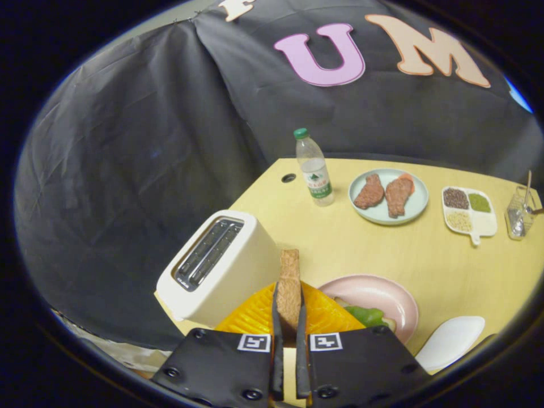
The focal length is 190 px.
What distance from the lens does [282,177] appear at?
2.267 ft

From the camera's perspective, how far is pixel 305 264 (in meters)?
0.355

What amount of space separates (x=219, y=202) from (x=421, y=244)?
2.543 feet

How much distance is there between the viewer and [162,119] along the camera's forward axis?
0.564 metres

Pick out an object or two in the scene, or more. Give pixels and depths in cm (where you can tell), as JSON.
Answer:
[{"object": "white oval dish", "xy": [450, 341]}, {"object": "yellow table", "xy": [433, 255], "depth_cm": 24.0}, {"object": "pink plate", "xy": [377, 291], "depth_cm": 23.8}, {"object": "orange ridged tray", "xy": [258, 314], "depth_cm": 8.5}, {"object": "white toaster", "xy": [218, 266], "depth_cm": 22.6}, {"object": "water bottle", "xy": [313, 169]}]

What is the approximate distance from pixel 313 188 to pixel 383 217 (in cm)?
18.4

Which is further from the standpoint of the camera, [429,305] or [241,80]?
[241,80]

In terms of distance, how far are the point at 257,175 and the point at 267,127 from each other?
0.281 m

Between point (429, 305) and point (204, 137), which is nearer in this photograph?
point (429, 305)

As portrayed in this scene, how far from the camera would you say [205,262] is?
0.808 ft

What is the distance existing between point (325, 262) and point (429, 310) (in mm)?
238

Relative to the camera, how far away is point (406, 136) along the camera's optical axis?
0.444 meters

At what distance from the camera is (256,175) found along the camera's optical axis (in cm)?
91.3

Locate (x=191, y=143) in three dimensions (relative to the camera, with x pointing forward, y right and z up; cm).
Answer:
(67.9, -33.5, 28.8)

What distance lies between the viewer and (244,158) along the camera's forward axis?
0.848 metres

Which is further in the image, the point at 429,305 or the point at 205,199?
the point at 205,199

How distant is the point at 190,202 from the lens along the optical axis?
733 millimetres

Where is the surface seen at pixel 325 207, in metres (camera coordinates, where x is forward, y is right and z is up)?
(0.471, 0.139, -0.009)
